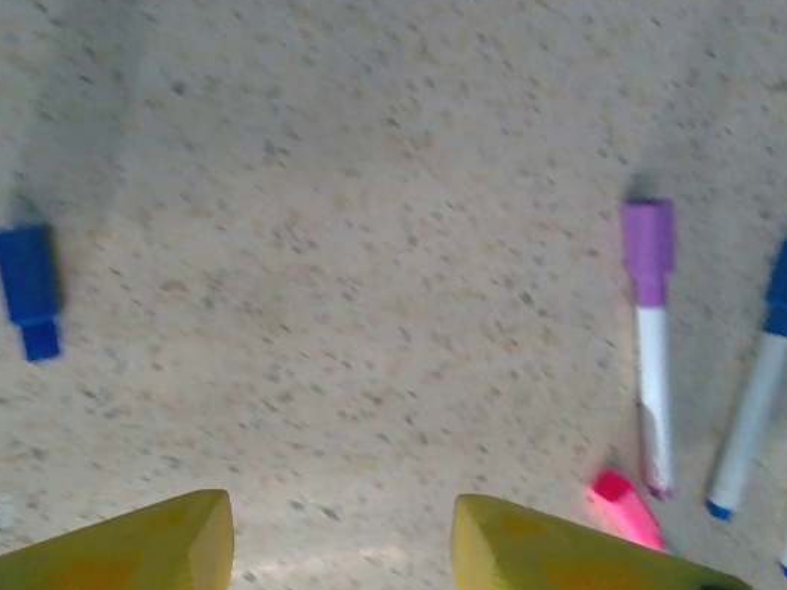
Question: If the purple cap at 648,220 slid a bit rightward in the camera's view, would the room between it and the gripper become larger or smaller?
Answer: larger

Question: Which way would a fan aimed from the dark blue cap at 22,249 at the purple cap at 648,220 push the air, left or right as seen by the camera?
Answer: right

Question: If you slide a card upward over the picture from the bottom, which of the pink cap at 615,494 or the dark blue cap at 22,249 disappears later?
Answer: the dark blue cap

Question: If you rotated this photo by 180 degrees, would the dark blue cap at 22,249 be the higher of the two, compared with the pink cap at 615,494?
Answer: no

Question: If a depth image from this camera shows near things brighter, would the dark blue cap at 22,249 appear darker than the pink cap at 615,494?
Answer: no

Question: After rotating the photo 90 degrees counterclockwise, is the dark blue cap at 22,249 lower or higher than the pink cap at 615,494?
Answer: lower

